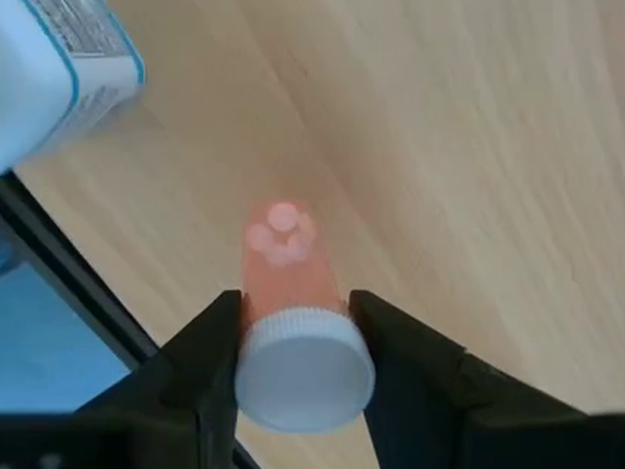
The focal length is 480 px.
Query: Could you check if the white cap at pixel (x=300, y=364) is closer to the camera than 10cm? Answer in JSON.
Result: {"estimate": true}
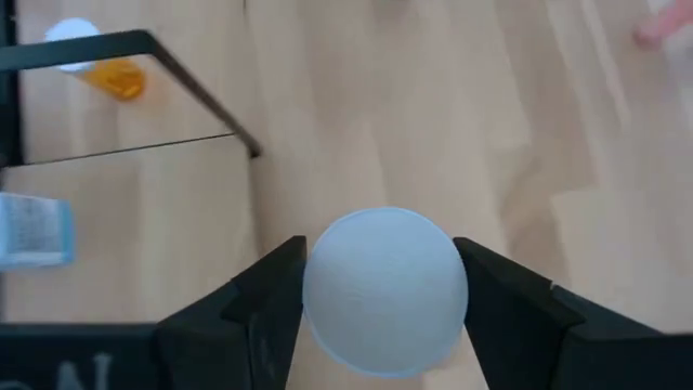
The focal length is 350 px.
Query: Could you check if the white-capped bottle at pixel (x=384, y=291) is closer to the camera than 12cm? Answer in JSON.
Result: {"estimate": true}
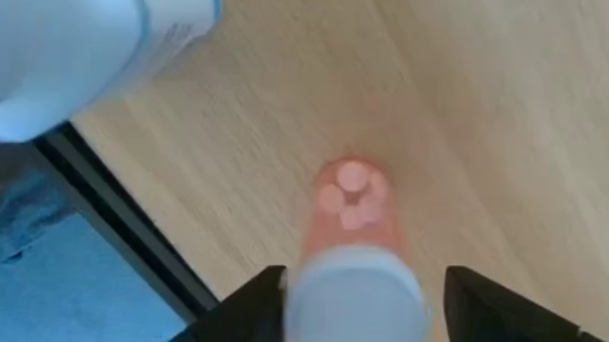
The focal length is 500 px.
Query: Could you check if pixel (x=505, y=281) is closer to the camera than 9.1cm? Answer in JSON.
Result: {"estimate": false}
